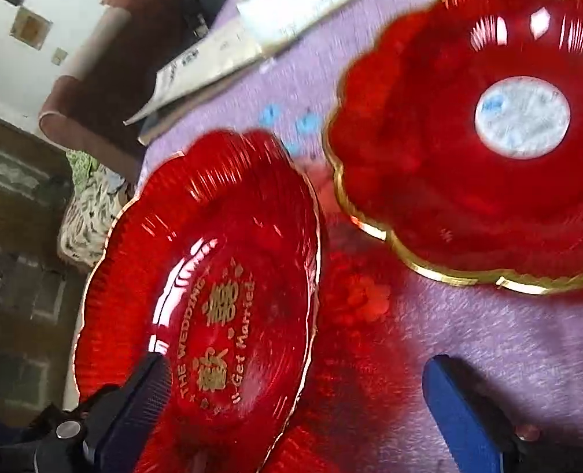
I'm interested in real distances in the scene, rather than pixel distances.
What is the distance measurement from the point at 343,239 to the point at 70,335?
10.230 ft

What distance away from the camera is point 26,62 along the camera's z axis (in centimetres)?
182.9

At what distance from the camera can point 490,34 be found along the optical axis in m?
0.136

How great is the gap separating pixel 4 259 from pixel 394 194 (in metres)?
3.184

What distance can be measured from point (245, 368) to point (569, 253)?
148 mm

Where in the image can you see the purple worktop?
(561, 387)

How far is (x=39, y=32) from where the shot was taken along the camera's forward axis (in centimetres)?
160.7

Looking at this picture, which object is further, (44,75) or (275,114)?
(44,75)

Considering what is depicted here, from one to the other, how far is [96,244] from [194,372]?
208.0 cm

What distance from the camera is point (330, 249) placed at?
0.160m

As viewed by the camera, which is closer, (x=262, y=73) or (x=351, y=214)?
(x=351, y=214)

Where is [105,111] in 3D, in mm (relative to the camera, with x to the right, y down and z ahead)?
(-657, -458, 1090)

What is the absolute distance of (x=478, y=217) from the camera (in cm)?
12.0

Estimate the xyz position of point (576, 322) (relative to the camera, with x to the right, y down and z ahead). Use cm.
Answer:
(9.2, 2.5, 8.4)

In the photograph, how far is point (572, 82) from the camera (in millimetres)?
108

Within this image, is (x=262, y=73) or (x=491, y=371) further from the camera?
(x=262, y=73)

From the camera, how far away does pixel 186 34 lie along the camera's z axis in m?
1.375

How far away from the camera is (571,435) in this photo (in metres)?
0.070
